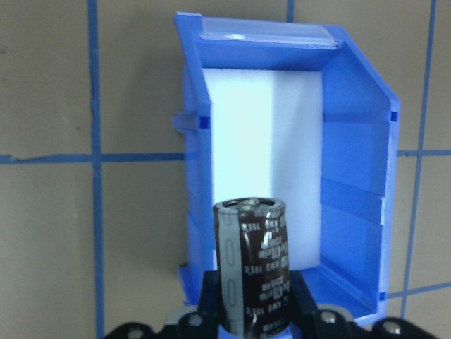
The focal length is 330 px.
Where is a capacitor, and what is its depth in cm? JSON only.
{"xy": [249, 224], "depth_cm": 12.7}
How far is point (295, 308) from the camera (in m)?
0.12
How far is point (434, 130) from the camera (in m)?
0.51
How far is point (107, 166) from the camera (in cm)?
37.1
